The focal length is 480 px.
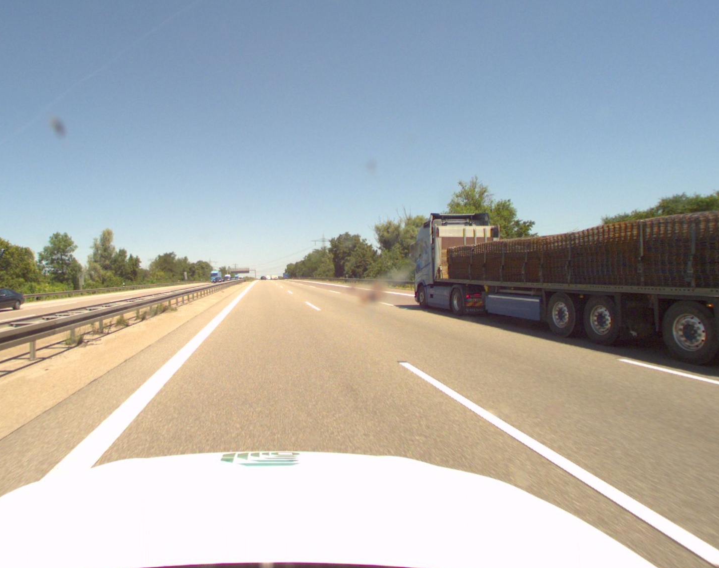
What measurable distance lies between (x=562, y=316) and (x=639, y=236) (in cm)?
277

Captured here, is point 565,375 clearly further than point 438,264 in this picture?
No

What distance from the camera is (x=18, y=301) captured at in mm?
27266

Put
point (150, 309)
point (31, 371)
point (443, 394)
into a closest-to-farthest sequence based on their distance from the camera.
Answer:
point (443, 394) → point (31, 371) → point (150, 309)

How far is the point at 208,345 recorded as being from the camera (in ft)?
32.4

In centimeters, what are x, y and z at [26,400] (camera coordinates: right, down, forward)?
(-408, 144, 525)

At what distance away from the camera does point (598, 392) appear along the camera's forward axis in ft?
22.4

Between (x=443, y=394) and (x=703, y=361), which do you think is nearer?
(x=443, y=394)

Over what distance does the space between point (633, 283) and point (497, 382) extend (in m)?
4.77

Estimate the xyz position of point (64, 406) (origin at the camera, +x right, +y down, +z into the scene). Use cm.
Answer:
(-345, 143, 512)

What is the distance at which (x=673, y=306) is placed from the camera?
978 centimetres

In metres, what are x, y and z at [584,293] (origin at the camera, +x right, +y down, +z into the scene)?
(4.63, 0.19, 11.75)

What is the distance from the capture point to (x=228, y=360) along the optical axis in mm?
8191

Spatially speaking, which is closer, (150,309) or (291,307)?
(150,309)

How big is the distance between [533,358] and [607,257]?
129 inches

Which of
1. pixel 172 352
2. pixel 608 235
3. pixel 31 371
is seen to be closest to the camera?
pixel 31 371

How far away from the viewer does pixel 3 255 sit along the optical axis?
4406cm

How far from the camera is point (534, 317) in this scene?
1358 cm

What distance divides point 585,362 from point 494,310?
763cm

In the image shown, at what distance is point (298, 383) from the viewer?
21.8ft

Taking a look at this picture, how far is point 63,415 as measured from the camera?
472 cm

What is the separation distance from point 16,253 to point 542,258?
5595cm

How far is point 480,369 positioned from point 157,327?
9.38 meters
